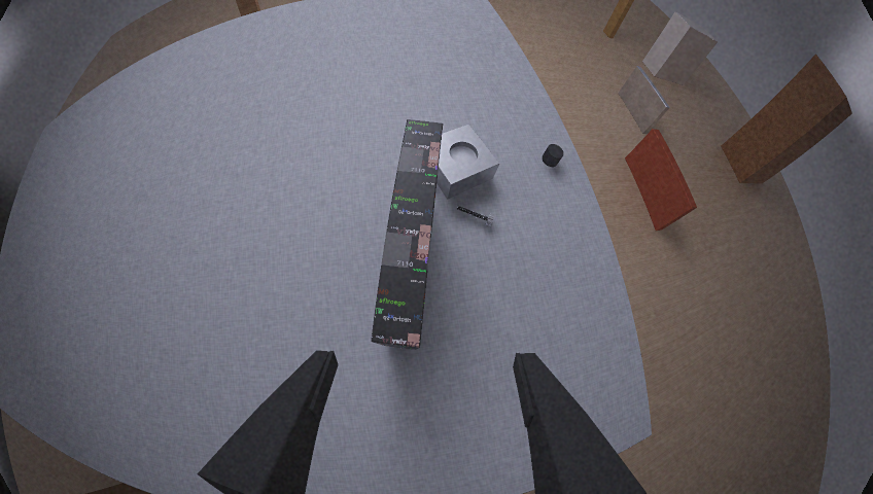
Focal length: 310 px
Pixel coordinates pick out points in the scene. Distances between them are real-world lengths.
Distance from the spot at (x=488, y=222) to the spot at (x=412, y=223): 16 cm
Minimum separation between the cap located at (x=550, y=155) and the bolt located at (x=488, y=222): 12 cm
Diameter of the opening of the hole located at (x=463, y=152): 3 cm
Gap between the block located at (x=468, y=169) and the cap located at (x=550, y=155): 8 cm
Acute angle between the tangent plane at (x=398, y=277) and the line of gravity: 90 deg
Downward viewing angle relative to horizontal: 70 deg
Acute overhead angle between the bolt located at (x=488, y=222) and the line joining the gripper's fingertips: 21 deg
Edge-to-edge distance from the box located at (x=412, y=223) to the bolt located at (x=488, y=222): 3 cm
